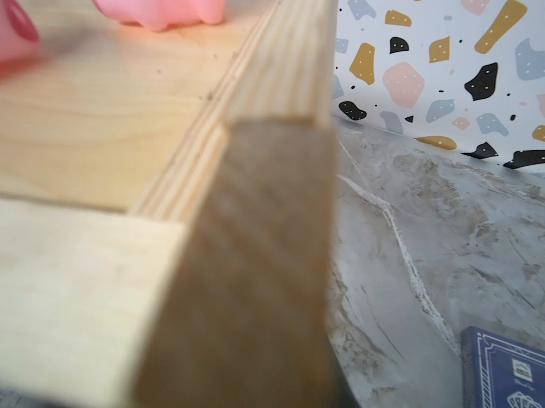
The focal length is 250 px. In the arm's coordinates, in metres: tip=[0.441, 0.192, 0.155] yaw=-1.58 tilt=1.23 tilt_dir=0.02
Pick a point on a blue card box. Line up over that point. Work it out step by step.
Blue card box: pixel (514, 371)
Where the gripper would land: (304, 385)
Offset right in the picture ~ 0.148 m
Offset up in the picture ~ 0.004 m
Picture right, in the arm's axes = (cos(yaw), sin(yaw)) = (cos(-1.58), sin(-1.58)) = (-0.009, -1.000)
Picture up, in the arm's axes = (-sin(yaw), cos(yaw)) = (1.000, -0.009)
Move = offset right * picture right + offset up * picture up = 0.148 * (-0.009, -1.000) + 0.004 * (1.000, -0.009) = (0.003, -0.148) m
Goal = tip + move = (0.441, 0.192) + (0.003, -0.148) = (0.444, 0.044) m
Distance to move = sqrt(0.003**2 + (-0.148)**2) = 0.148 m
Already lined up (within 0.02 m)? 0.148 >= 0.02, so no
